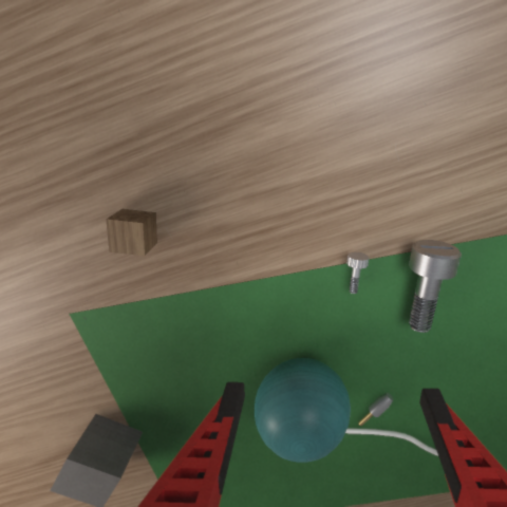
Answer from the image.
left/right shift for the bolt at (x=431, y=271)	2.6 inches right.
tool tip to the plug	7.2 inches.
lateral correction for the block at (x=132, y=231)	4.6 inches left.
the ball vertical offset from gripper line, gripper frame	3.1 inches down.
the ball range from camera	9.1 inches.
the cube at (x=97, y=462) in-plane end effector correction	6.8 inches left / 6.1 inches down.
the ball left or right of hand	Left.
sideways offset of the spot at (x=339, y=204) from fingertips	0.4 inches right.
